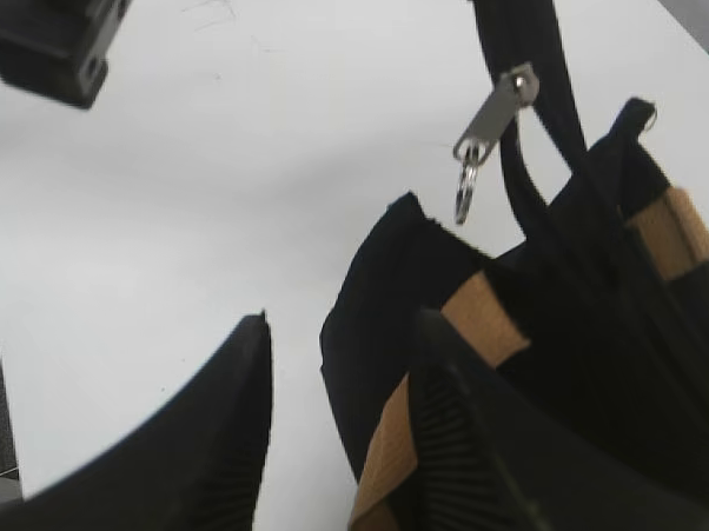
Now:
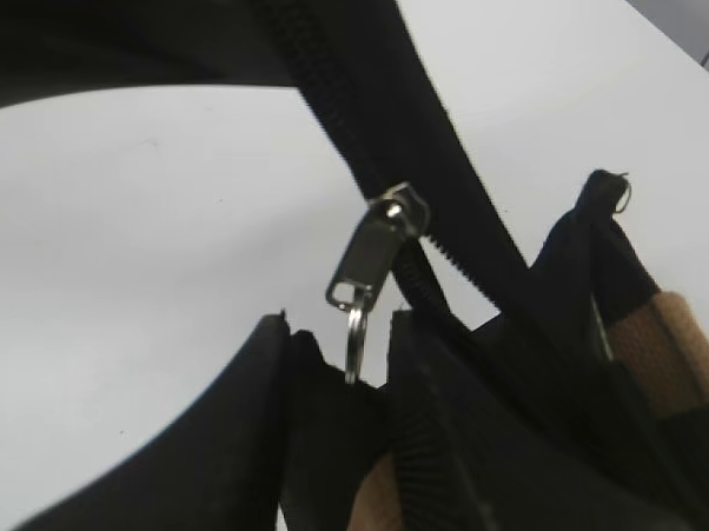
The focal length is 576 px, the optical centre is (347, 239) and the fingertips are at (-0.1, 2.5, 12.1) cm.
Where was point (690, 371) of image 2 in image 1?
[688, 242]
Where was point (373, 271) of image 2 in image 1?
[494, 130]
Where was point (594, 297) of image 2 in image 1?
[618, 203]
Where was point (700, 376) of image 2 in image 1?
[695, 245]
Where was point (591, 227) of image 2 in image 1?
[625, 138]
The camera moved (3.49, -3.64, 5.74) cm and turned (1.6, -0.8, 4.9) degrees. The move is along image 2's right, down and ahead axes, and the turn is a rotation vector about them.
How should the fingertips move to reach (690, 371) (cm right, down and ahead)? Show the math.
In image 1: (688, 242)
Lens distortion: small
Without the rotation = (688, 242) rotated by (-1.6, 0.8, -4.9) degrees = (699, 228)
Disparity in y = 228 − 371 = -143 px
Pixels from centre = 228 − 239 = -11 px
Depth = (focal length × move down − pixels from centre × move ahead) ÷ disparity = (576 × (-3.64) − (-11) × 5.74) ÷ (-143) = (-2096.64 − (-63.14)) ÷ (-143) = -2033.5 ÷ (-143) = 14.2 cm
Right of the camera = (x − centre x) × depth ÷ focal length = (690 − 347) × 14.2 ÷ 576 = 8.5 cm
Down from the camera = (y − centre y) × depth ÷ focal length = (371 − 239) × 14.2 ÷ 576 = 3.3 cm
From the fingertips = (right, down, depth) − fingertips = (8.5, 3.3, 14.2) − (-0.1, 2.5, 12.1) = (8.6, 0.8, 2.1) cm
Would closing now pinch that exact spot? no
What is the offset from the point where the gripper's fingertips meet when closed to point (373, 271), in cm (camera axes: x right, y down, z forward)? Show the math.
In image 1: (494, 130)
Lens distortion: small
Without the rotation = (494, 130) rotated by (-1.6, 0.8, -4.9) degrees = (493, 134)
Disparity in y = 134 − 271 = -137 px
Pixels from centre = 134 − 239 = -105 px
Depth = (focal length × move down − pixels from centre × move ahead) ÷ disparity = (576 × (-3.64) − (-105) × 5.74) ÷ (-137) = (-2096.64 − (-602.7)) ÷ (-137) = -1493.94 ÷ (-137) = 10.9 cm
Right of the camera = (x − centre x) × depth ÷ focal length = (373 − 347) × 10.9 ÷ 576 = 0.5 cm
Down from the camera = (y − centre y) × depth ÷ focal length = (271 − 239) × 10.9 ÷ 576 = 0.6 cm
From the fingertips = (right, down, depth) − fingertips = (0.5, 0.6, 10.9) − (-0.1, 2.5, 12.1) = (0.6, -1.9, -1.2) cm
Would closing now pinch that exact spot? no
